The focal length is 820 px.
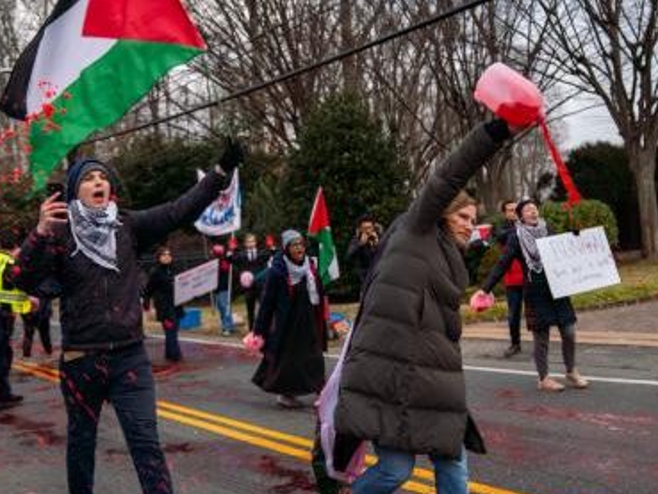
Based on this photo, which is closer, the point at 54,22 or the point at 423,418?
the point at 423,418

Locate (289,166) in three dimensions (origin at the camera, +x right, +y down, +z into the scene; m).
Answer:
(-0.90, -1.82, 18.57)

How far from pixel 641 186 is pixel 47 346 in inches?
541

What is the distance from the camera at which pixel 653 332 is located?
11339mm

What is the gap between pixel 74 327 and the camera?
3.95 meters

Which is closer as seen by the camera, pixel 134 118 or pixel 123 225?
pixel 123 225

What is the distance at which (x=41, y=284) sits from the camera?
3.99 metres

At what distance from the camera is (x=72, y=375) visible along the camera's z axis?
13.0 ft

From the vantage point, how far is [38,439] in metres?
7.13

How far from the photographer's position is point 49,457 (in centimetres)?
644

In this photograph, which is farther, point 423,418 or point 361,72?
point 361,72

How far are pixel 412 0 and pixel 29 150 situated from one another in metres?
16.2

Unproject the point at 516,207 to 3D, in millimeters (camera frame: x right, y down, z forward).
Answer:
(2022, -428, 9093)

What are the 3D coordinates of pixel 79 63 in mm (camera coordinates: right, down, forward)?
(-1484, -1093, 4771)

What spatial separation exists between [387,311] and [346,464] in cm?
85

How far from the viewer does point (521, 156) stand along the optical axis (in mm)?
55891

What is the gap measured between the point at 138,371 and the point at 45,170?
1281 mm

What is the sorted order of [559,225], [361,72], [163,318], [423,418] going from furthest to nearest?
1. [361,72]
2. [559,225]
3. [163,318]
4. [423,418]

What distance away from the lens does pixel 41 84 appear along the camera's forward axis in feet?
15.6

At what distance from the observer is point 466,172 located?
339 cm

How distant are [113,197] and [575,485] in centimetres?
320

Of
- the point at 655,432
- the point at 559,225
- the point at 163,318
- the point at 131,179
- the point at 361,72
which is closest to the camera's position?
the point at 655,432

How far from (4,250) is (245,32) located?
13259 millimetres
